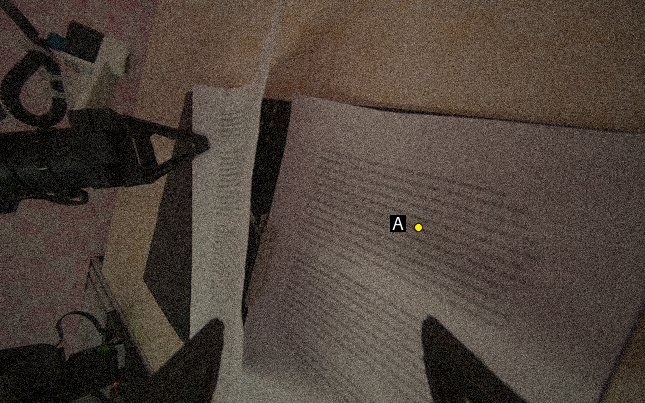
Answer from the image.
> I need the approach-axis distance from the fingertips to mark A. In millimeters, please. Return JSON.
{"result_mm": 61}
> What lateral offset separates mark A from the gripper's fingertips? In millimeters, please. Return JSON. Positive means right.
{"right_mm": 65}
